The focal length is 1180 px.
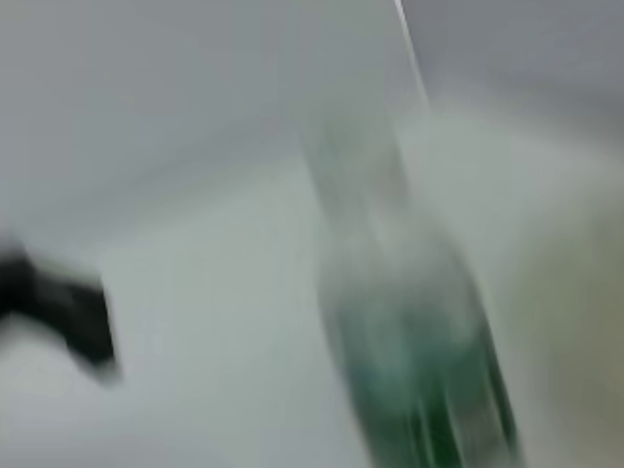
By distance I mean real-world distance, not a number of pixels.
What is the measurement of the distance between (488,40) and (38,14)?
0.331 m

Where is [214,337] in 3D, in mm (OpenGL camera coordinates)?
(-58, -61, -700)

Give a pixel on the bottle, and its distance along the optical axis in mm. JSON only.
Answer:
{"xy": [417, 355], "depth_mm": 422}

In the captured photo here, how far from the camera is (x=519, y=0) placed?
0.833 m

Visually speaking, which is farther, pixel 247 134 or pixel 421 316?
pixel 247 134

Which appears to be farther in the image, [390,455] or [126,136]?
[126,136]

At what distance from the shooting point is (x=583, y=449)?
50.4cm

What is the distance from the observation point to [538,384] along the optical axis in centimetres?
55.7

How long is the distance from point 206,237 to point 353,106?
7.93 inches

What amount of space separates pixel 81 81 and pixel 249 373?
328 mm

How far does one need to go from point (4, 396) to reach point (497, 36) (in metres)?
0.434

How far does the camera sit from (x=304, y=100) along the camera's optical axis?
0.957 meters

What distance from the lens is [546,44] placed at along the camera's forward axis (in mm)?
829

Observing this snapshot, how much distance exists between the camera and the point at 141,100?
35.46 inches

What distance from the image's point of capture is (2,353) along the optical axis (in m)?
0.760

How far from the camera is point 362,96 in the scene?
0.977 m

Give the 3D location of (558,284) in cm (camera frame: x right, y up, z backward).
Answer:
(12.6, -2.6, -61.2)
